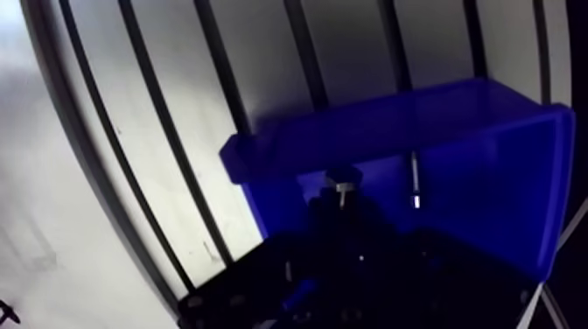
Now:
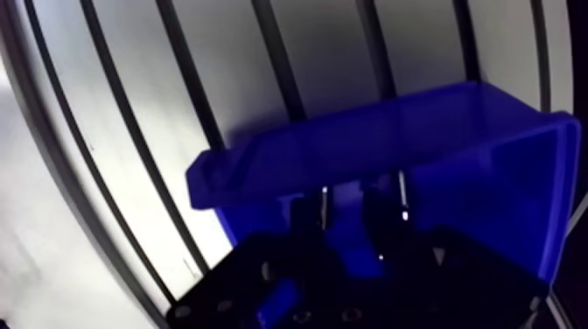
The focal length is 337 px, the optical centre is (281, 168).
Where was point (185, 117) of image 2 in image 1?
[215, 102]
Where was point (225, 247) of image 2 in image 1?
[245, 229]
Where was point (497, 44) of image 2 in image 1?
[502, 44]
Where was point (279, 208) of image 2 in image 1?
[301, 191]
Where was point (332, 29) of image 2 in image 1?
[355, 26]
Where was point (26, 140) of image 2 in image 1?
[51, 123]
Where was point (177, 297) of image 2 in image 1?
[193, 281]
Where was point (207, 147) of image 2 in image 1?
[236, 132]
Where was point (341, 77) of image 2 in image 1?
[363, 70]
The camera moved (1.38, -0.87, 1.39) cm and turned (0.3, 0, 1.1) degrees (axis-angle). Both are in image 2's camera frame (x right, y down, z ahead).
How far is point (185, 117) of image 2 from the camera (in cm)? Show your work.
In image 1: (215, 102)
Lens distortion: small
Corrected for the turn = (215, 102) rotated by (-0.3, 0, -1.1) degrees = (214, 105)
Disparity in x = 214 - 185 = 29 px
Pixels from centre = 214 - 281 = -67 px
Depth = (focal length * move right - pixels from centre * move ahead) / disparity = (337 * 1.38 - (-67) * 1.39) / 29 = (465.06 - (-93.13)) / 29 = 558.19 / 29 = 19.2 cm
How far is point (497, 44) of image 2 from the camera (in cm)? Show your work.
In image 1: (502, 44)
Lens distortion: too large to triangulate
Estimated depth: about 14.4 cm
